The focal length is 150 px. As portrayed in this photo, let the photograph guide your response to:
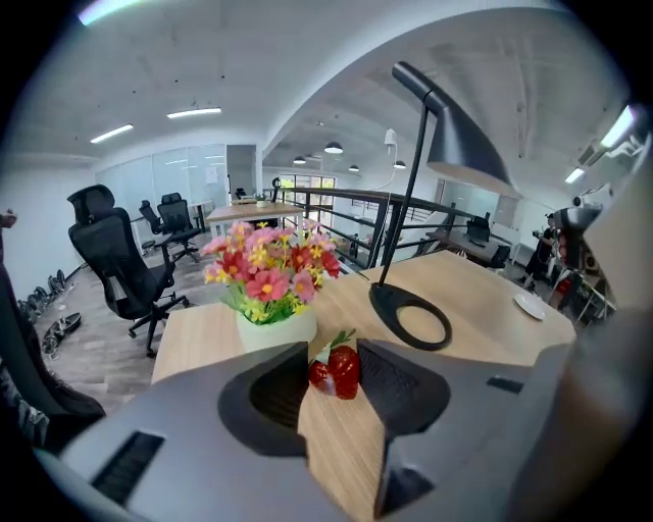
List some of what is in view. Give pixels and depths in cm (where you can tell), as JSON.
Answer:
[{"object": "wooden table", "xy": [469, 286], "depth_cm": 44.0}, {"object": "red strawberry", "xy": [344, 369]}, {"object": "small white plate", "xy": [530, 304]}]

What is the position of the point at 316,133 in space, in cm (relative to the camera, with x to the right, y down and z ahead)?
(-46.9, -504.8, 484.3)

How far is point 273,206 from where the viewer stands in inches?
72.43

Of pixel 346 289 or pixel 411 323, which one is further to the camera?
pixel 346 289

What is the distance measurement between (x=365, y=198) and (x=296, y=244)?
3.609ft

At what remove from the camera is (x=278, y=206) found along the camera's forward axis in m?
1.870

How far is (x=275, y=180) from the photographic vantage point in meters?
2.345

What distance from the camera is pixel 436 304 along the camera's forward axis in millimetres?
353

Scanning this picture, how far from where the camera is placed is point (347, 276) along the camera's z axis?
443mm

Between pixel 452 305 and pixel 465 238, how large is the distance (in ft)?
5.511

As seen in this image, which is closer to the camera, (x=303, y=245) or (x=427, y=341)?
(x=303, y=245)

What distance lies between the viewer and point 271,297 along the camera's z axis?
116 millimetres

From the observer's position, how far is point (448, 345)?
0.239 meters

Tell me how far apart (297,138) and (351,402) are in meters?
7.560

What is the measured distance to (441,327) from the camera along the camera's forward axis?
0.279 metres

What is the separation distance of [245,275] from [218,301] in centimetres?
157.0

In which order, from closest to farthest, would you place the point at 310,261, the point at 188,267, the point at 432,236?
the point at 310,261, the point at 432,236, the point at 188,267

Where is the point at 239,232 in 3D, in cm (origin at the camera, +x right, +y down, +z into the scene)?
(-9.8, -3.4, 15.3)
